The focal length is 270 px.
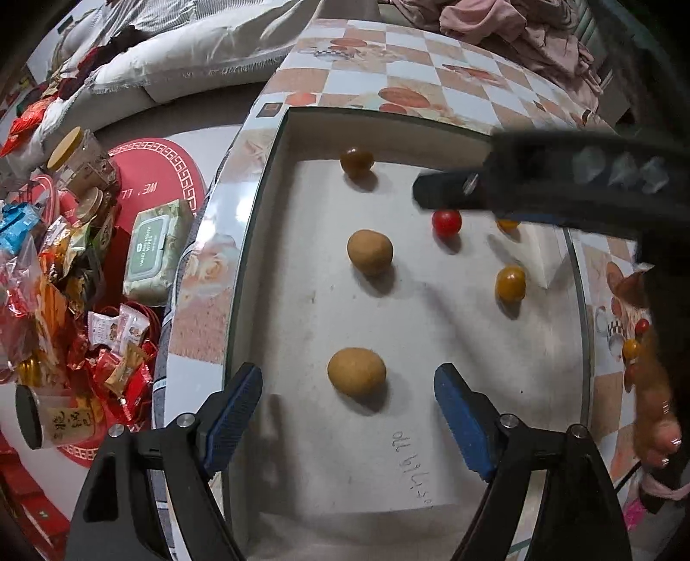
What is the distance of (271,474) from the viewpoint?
0.120 m

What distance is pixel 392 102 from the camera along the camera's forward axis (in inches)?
8.23

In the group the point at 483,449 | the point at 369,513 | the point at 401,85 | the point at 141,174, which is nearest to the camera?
the point at 483,449

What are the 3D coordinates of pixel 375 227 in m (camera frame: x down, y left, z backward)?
(-0.042, -0.018, -0.164)

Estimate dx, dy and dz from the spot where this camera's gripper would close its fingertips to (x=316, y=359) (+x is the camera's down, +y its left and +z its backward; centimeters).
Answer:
(0.0, 1.7, -0.9)

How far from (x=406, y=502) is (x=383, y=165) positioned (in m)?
0.225

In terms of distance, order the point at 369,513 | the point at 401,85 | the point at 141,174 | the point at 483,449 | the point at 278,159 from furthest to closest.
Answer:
the point at 141,174
the point at 401,85
the point at 278,159
the point at 369,513
the point at 483,449

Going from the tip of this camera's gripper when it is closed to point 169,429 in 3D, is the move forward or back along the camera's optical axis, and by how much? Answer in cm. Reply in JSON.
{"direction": "back", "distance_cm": 6.6}

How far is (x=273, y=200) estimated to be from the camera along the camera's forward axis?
0.517ft

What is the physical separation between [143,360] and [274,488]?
27.1 cm

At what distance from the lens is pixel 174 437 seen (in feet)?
0.203

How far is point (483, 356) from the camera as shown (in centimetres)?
14.4

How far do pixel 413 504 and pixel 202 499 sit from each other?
0.128 metres

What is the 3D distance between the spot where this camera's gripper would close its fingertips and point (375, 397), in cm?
2.6

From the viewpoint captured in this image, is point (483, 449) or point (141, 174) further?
point (141, 174)

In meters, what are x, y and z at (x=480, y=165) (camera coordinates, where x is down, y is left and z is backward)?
(-0.110, -0.113, -0.186)

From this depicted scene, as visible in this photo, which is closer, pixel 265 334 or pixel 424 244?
pixel 265 334

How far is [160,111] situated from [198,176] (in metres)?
1.202

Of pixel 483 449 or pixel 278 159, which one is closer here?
pixel 483 449

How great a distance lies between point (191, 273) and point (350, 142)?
149mm

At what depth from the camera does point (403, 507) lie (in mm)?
117

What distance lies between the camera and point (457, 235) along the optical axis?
167mm

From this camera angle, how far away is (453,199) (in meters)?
0.097

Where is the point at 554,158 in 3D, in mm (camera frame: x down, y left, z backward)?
(-32, -49, -42)

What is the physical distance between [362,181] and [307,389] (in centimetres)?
13.9

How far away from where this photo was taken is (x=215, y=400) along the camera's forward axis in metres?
0.084

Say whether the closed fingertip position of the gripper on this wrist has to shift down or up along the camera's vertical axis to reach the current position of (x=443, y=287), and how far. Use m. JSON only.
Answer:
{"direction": "up", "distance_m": 0.039}
